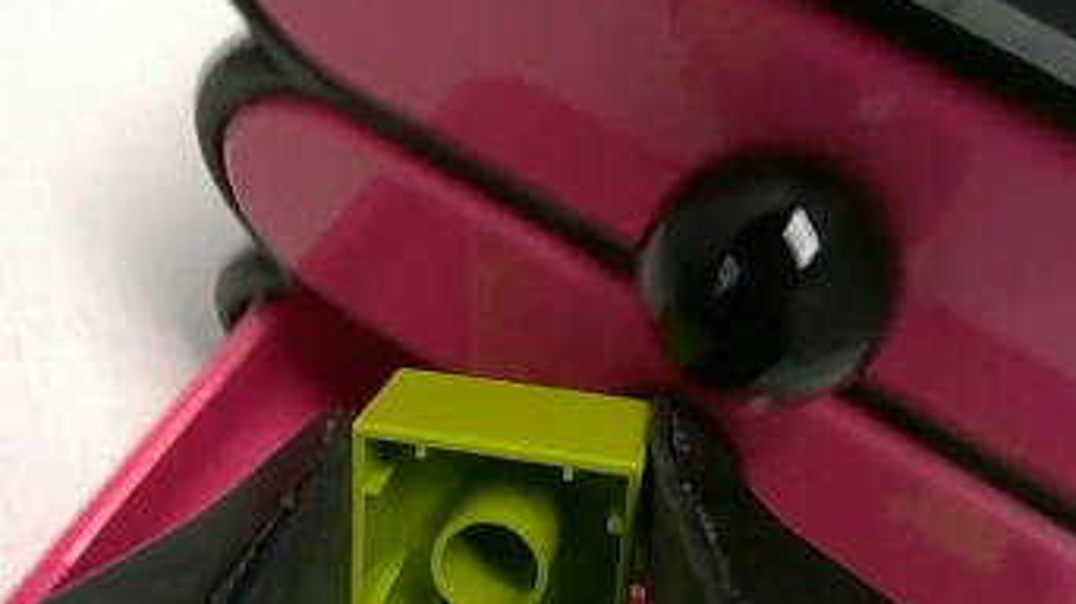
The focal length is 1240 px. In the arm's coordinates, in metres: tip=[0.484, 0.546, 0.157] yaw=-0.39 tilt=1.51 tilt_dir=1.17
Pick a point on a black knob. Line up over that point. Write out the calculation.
Black knob: pixel (769, 275)
Going straight down, the gripper lands at: (502, 442)
Gap right in the picture ≈ 0.022 m
Gap up in the picture ≈ 0.004 m
Picture right, in the arm's axes = (cos(yaw), sin(yaw)) = (cos(-0.39), sin(-0.39)) = (0.925, -0.380)
Picture up, in the arm's axes = (-sin(yaw), cos(yaw)) = (0.380, 0.925)
Move = gap right × picture right + gap up × picture up = 0.022 × (0.925, -0.380) + 0.004 × (0.380, 0.925) = (0.022, -0.005) m
Target = tip + move = (0.484, 0.546) + (0.022, -0.005) = (0.506, 0.541) m
Distance to move = √(0.022² + (-0.005)²) = 0.023 m
Lined up before the move (within 0.02 m)? 0.023 ≥ 0.02, so no
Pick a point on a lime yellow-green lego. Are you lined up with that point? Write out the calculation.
Lime yellow-green lego: pixel (495, 564)
Going straight down, the gripper lands at: (502, 442)
Gap right in the picture ≈ 0.000 m
Gap up in the picture ≈ -0.016 m
Picture right, in the arm's axes = (cos(yaw), sin(yaw)) = (cos(-0.39), sin(-0.39)) = (0.925, -0.380)
Picture up, in the arm's axes = (-sin(yaw), cos(yaw)) = (0.380, 0.925)
Move = gap right × picture right + gap up × picture up = 0.000 × (0.925, -0.380) + (-0.016) × (0.380, 0.925) = (-0.006, -0.015) m
Target = tip + move = (0.484, 0.546) + (-0.006, -0.015) = (0.478, 0.531) m
Distance to move = √((-0.006)² + (-0.015)²) = 0.016 m
Lined up (within 0.02 m)? 0.016 < 0.02, so yes
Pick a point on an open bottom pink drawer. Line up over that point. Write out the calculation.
Open bottom pink drawer: pixel (193, 445)
Going straight down, the gripper lands at: (502, 442)
Gap right in the picture ≈ -0.047 m
Gap up in the picture ≈ 0.043 m
Picture right, in the arm's axes = (cos(yaw), sin(yaw)) = (cos(-0.39), sin(-0.39)) = (0.925, -0.380)
Picture up, in the arm's axes = (-sin(yaw), cos(yaw)) = (0.380, 0.925)
Move = gap right × picture right + gap up × picture up = -0.047 × (0.925, -0.380) + 0.043 × (0.380, 0.925) = (-0.027, 0.058) m
Target = tip + move = (0.484, 0.546) + (-0.027, 0.058) = (0.457, 0.604) m
Distance to move = √((-0.027)² + 0.058²) = 0.064 m
Lined up before the move (within 0.02 m)? 0.064 ≥ 0.02, so no
